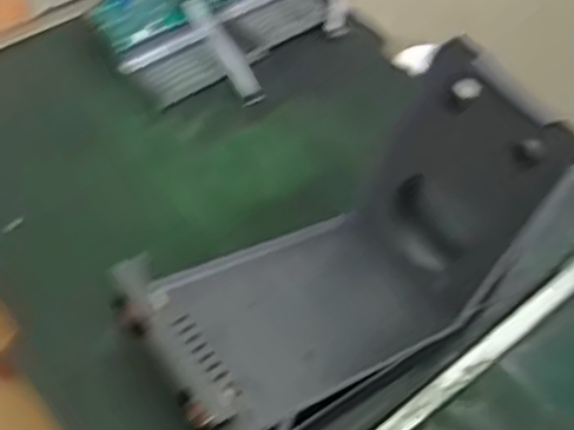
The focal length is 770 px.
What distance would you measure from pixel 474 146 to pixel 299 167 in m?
0.265

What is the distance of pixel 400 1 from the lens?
1.700m

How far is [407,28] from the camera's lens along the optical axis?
1.756 metres

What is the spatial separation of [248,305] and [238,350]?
0.130 ft

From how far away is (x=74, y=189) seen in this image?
2.402ft

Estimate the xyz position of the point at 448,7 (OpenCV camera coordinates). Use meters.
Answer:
(0.333, -0.431, 1.650)

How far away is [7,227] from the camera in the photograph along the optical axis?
738 mm

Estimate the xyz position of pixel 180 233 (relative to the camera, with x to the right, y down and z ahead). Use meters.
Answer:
(-0.099, 0.018, 0.715)

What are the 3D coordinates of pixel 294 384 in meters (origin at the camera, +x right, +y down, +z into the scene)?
(0.005, 0.139, 0.629)

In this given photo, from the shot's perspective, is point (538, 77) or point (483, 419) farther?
point (538, 77)

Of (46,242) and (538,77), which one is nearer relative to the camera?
(46,242)

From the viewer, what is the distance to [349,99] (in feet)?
3.245

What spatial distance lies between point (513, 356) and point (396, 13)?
3.799ft

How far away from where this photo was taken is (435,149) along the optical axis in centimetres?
71.1

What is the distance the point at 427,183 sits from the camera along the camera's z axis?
2.436 ft

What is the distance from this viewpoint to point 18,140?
2.443 ft

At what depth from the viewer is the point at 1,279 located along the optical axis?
740mm

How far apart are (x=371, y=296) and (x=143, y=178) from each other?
0.803ft

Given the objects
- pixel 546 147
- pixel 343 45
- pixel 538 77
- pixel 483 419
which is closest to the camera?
pixel 546 147

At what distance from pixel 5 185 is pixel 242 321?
0.286 meters

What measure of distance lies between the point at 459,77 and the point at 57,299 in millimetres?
423

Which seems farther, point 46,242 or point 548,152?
point 46,242

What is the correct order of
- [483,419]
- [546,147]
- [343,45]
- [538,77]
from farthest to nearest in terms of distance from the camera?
[538,77] → [343,45] → [483,419] → [546,147]
